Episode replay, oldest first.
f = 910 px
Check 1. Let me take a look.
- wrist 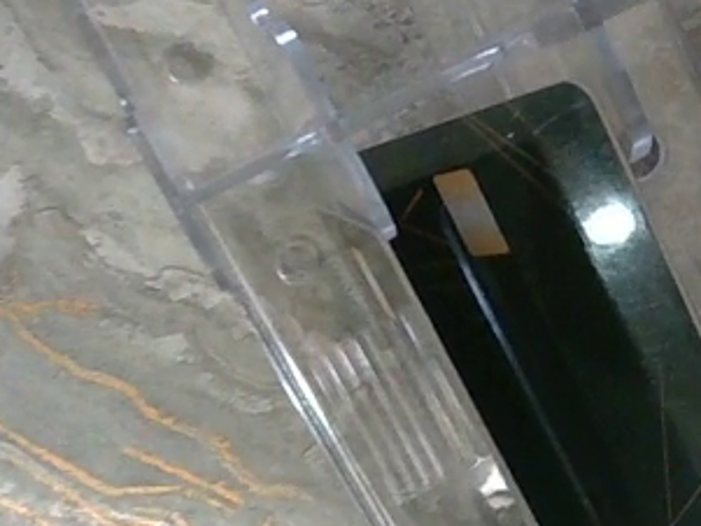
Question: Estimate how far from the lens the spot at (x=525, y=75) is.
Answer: 14.8 centimeters, roughly.

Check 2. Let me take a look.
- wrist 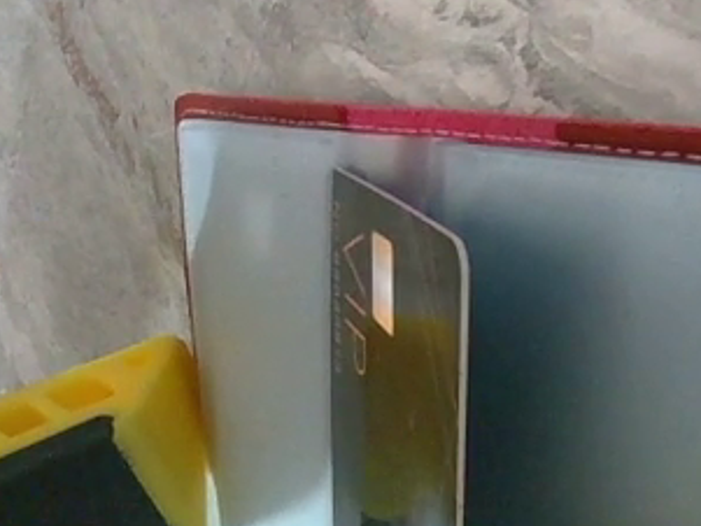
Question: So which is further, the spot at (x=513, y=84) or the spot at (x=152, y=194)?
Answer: That would be the spot at (x=152, y=194).

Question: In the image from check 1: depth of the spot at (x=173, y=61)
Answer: The depth is 14.9 centimeters.

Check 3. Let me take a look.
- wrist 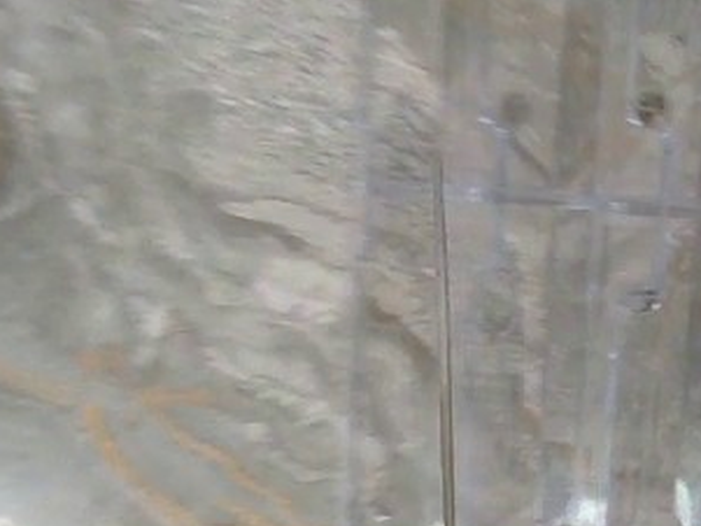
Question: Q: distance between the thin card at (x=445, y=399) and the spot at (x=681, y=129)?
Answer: Straight line: 8.8 centimeters.

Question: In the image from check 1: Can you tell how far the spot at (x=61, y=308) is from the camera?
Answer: It's 15.8 centimeters away.

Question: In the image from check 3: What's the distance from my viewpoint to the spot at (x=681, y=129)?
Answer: It's 21.5 centimeters away.

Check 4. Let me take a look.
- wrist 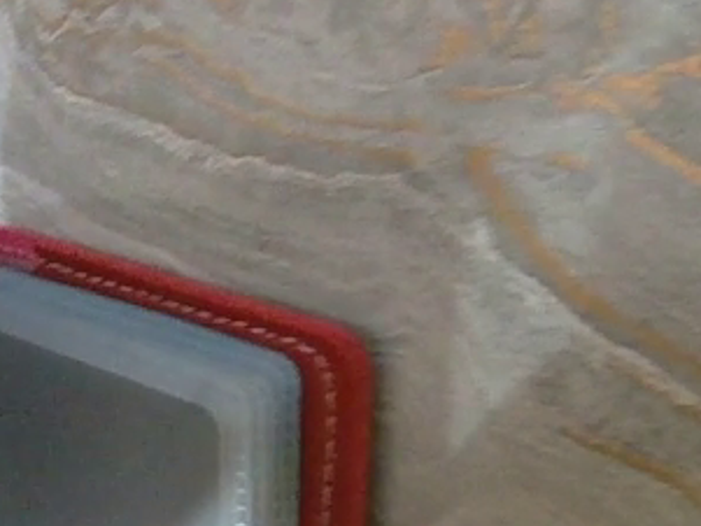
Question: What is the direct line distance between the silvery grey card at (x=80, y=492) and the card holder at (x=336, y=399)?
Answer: 4.1 centimeters or so.

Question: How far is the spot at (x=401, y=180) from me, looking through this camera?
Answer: Roughly 9.6 centimeters from the viewpoint.

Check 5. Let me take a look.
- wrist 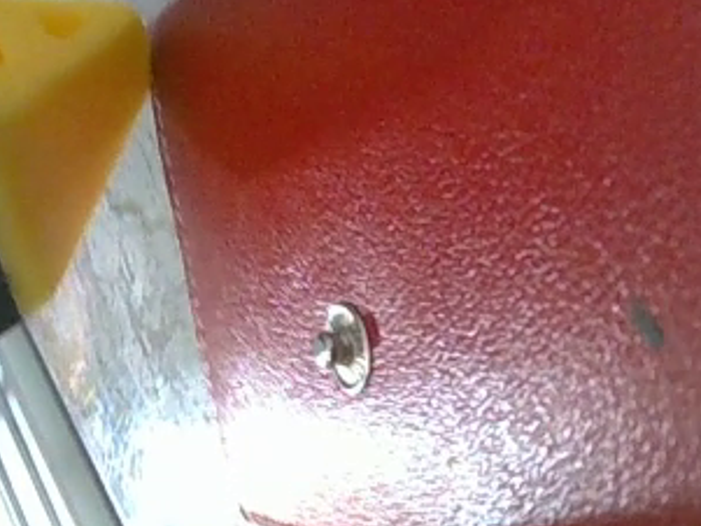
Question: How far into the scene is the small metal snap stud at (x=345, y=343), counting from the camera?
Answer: 9.3 centimeters, roughly.

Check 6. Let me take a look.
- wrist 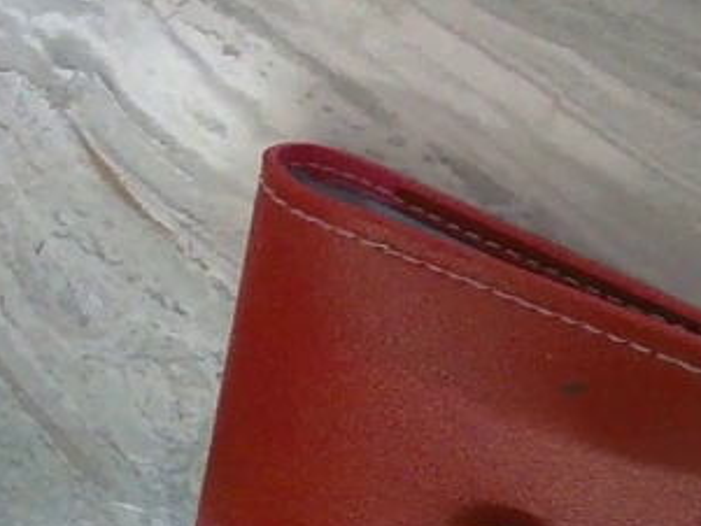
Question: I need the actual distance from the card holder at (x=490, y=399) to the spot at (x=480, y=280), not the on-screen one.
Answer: 1.5 centimeters or so.

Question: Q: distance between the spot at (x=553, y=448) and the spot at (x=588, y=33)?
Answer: 5.2 centimeters or so.

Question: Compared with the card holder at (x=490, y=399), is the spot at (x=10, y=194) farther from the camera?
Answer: Yes.

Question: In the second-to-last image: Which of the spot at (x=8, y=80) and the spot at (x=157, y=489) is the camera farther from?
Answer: Probably the spot at (x=157, y=489).

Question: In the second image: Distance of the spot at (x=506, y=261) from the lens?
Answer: Roughly 10.3 centimeters from the viewpoint.

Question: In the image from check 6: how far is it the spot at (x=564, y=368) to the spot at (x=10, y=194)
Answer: I'd say 11.2 centimeters.

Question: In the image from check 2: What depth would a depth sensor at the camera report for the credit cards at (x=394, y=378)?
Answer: Maybe 10.7 centimeters.

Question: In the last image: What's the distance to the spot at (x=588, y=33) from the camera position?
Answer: Somewhere near 11.1 centimeters.

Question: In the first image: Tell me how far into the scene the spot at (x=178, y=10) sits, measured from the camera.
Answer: It's roughly 14.7 centimeters from the lens.

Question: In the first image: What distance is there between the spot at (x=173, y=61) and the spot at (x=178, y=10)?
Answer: Roughly 0.8 centimeters.

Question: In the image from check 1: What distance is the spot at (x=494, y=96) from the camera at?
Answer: Roughly 14.8 centimeters.

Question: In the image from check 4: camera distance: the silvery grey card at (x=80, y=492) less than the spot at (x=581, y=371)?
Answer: No.

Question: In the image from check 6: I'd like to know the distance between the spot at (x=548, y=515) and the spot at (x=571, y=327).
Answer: Approximately 2.6 centimeters.

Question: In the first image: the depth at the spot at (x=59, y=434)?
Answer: The spot at (x=59, y=434) sits about 16.3 centimeters away.

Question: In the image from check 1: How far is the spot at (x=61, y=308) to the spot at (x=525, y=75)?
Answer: 8.7 centimeters

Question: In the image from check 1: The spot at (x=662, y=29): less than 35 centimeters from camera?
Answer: Yes.

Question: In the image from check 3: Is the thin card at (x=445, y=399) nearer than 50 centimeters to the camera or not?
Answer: Yes.

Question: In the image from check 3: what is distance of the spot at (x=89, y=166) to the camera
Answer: The spot at (x=89, y=166) sits about 22.5 centimeters away.

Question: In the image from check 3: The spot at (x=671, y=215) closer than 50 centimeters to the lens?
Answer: Yes.

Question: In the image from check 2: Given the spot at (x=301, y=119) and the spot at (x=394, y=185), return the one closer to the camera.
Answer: The spot at (x=394, y=185) is closer to the camera.

